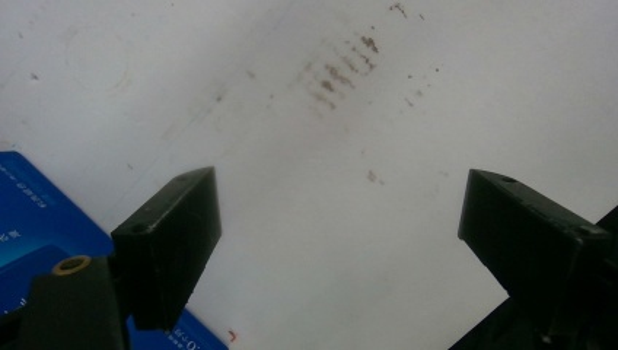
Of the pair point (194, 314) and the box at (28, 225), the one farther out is point (194, 314).
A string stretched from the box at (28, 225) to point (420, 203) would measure 287 mm.
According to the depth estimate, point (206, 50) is 244 mm from the camera.
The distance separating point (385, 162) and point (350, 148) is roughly 31 mm.
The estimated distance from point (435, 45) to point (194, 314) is 297 mm.
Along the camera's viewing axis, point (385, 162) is 255 mm out.
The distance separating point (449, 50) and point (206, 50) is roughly 188 mm.
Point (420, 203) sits 260 mm from the camera.
